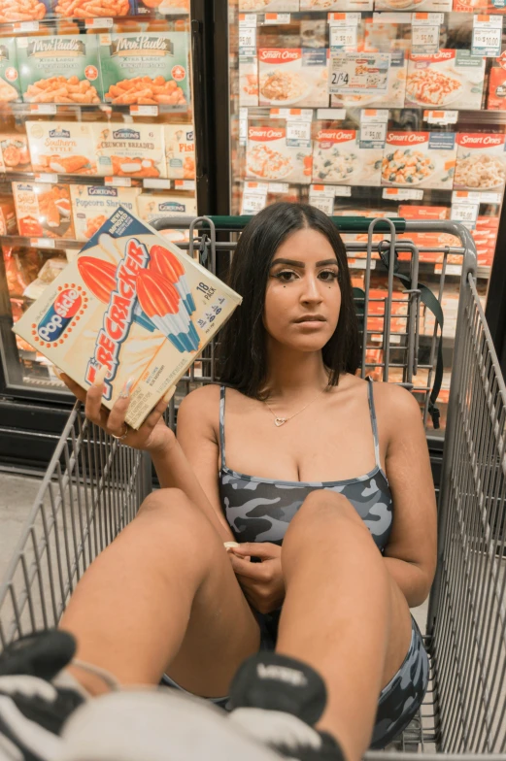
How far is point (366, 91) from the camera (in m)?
2.30
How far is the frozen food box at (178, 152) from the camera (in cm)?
257.6
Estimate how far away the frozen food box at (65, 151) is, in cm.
268.8
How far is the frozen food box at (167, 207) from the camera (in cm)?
268.4
